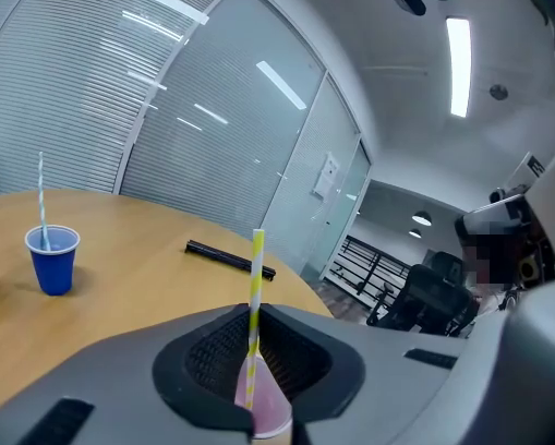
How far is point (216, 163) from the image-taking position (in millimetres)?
957

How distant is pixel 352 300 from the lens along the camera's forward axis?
2786 millimetres

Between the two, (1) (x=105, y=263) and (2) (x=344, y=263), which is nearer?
(1) (x=105, y=263)

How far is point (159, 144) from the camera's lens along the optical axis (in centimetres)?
69.2

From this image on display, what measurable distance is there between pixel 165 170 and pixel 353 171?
239.0cm

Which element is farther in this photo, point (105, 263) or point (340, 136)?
point (340, 136)

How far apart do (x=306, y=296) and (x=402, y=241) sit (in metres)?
4.906

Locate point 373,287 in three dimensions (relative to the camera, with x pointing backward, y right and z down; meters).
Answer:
(-2.820, 1.814, 1.194)

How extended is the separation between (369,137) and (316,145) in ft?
4.533

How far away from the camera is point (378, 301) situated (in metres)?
1.300

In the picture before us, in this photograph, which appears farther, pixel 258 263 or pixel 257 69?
pixel 257 69

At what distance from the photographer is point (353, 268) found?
10.381 feet

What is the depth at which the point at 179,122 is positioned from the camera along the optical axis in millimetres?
716

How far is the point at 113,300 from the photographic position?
15.5 cm

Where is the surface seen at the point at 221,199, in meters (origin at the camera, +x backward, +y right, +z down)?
(-1.079, -0.379, -0.163)

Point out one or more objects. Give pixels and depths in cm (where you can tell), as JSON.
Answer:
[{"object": "striped straw", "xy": [256, 271], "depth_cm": 10.1}, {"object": "pink cup", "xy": [272, 410]}]

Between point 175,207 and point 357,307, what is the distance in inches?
119.96

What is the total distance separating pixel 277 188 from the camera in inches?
54.92
